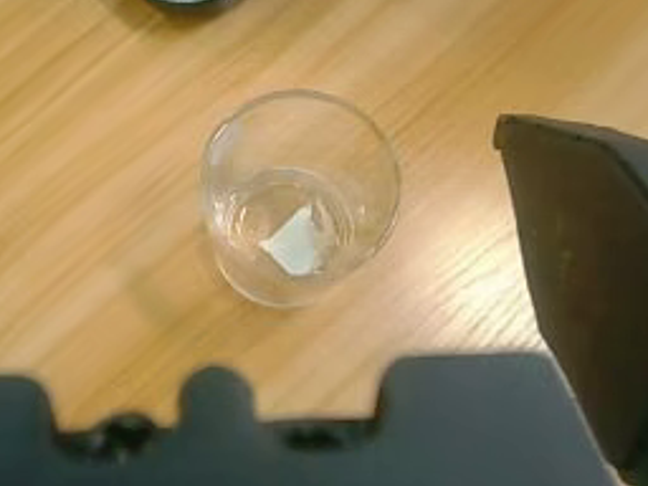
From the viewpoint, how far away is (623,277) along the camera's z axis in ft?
0.313

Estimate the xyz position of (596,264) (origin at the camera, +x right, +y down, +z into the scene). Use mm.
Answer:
(34, 3, 101)

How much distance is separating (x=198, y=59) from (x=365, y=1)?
0.089m

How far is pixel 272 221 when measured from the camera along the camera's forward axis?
0.348 metres

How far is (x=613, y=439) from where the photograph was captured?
9.6cm

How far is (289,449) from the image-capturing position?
5.3 centimetres

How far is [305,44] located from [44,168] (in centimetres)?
14.1

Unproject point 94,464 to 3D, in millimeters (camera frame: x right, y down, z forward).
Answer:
(-16, 15, 51)

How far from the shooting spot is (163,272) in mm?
336

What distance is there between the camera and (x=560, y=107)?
1.237 feet

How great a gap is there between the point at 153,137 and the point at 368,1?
12.9 centimetres

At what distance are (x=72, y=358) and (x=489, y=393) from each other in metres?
0.294

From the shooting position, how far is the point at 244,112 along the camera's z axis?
1.157 ft

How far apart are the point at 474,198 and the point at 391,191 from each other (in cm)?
3.9

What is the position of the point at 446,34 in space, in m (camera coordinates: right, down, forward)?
(0.060, -0.103, 0.380)

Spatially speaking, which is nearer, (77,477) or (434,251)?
(77,477)

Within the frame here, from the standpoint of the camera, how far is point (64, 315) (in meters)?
0.326

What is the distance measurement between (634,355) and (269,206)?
0.265 meters

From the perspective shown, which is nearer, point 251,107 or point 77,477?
point 77,477

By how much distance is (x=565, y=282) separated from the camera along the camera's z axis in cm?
10.8
